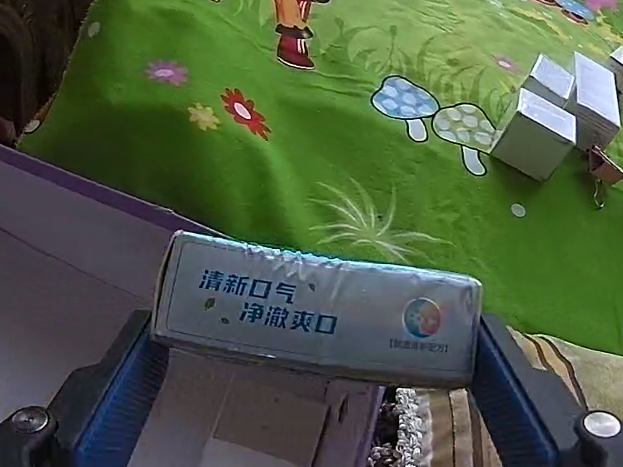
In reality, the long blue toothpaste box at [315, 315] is 2.5 cm wide.
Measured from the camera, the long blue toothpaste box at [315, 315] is 10.4 cm away.
